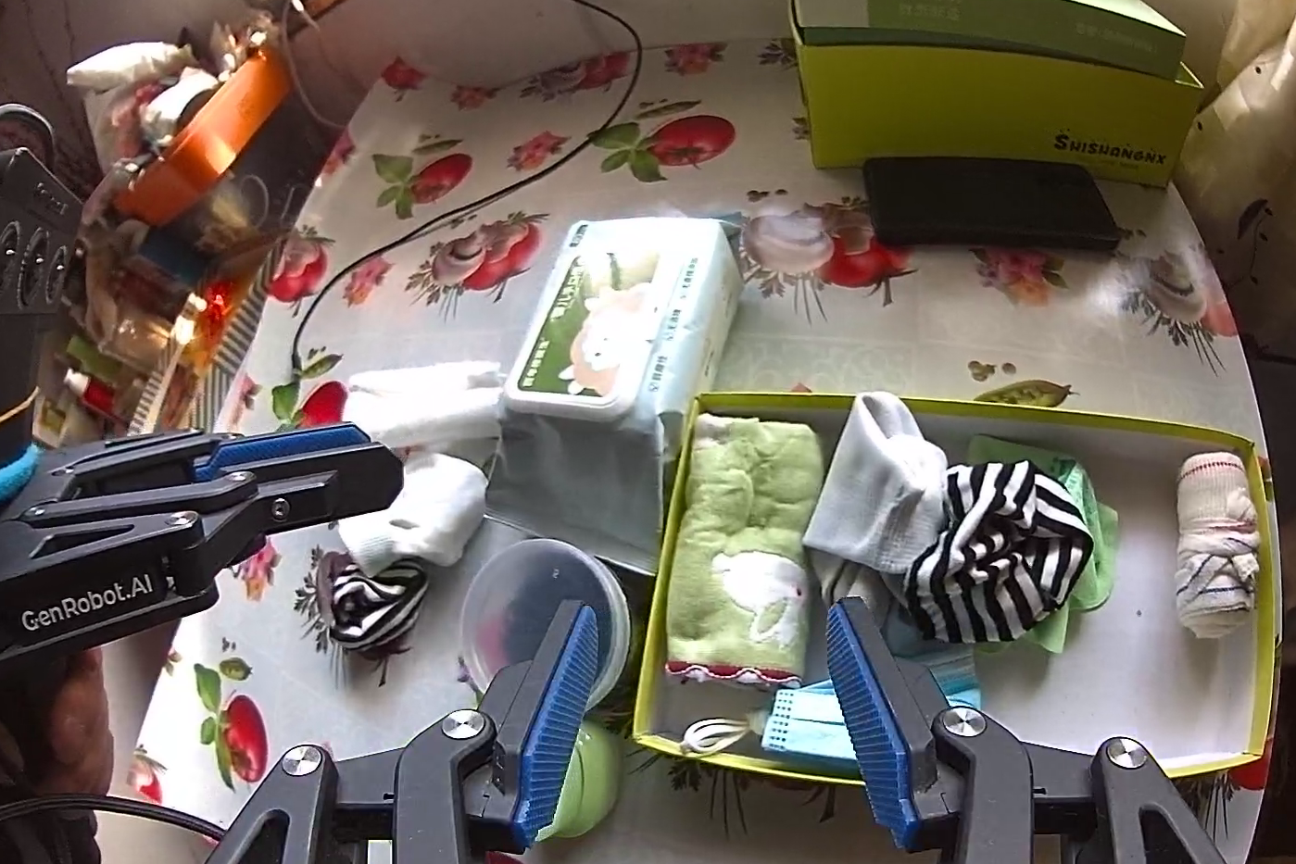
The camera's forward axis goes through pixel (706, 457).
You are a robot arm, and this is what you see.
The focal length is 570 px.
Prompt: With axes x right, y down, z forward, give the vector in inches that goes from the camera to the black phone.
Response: (6.8, -6.1, 11.3)

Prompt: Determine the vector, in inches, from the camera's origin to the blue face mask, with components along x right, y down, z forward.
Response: (1.4, 3.7, 7.5)

